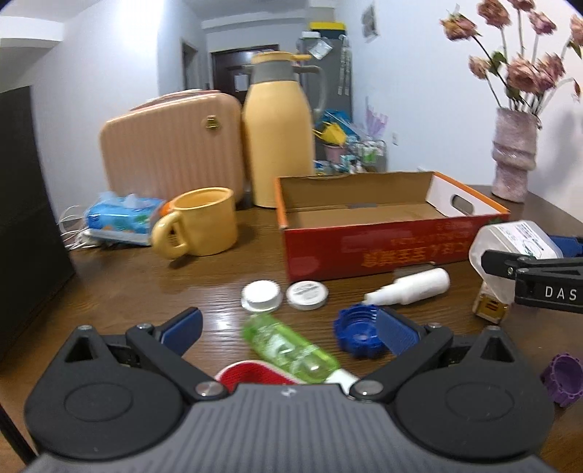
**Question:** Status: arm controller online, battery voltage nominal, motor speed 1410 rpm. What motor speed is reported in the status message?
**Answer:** 1410 rpm

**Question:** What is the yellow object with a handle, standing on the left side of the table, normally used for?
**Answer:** It is normally used for holding drinks.

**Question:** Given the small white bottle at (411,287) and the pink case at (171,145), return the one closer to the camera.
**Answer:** the small white bottle

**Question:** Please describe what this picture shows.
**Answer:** The picture shows a brown table holding an open box and various colourful objects, with black gripper parts in the foreground and a vase of flowers at the right.

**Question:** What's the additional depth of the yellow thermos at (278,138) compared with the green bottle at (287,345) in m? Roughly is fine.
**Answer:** roughly 0.29 m

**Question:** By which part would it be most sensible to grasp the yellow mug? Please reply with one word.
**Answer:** Handle

